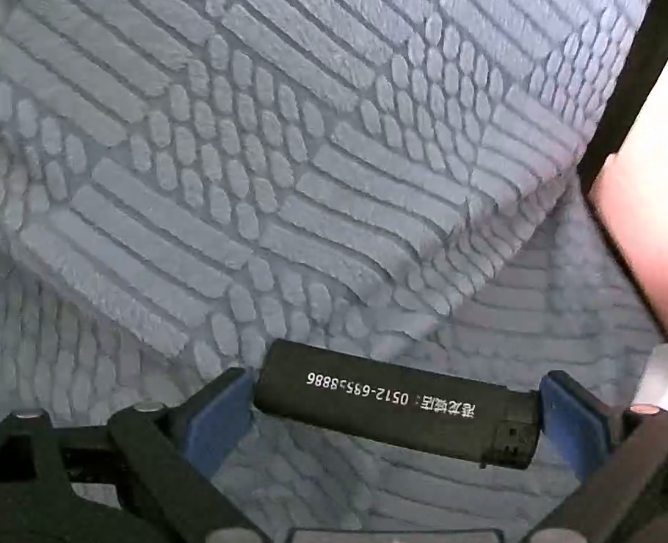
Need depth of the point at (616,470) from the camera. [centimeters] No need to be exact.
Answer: The point at (616,470) sits about 7 cm away.
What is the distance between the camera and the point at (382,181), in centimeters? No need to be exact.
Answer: 29 cm or so.
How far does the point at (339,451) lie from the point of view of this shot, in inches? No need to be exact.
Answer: That's 9 in.
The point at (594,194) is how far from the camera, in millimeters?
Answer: Looks like 321 mm.
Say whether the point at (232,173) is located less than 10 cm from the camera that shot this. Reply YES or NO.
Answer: NO.
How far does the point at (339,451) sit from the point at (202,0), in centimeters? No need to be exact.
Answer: Looks like 19 cm.
